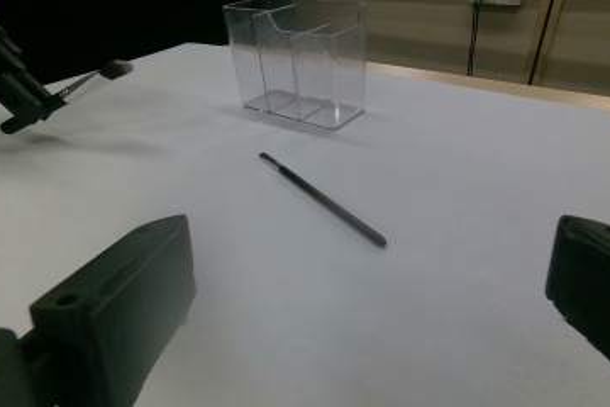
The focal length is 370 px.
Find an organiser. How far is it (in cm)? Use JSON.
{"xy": [300, 58], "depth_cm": 32.0}
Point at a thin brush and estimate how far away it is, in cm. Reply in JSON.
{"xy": [321, 199], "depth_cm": 25.8}
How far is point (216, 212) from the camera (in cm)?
25.6
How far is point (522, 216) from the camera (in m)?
0.236
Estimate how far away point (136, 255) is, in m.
0.069
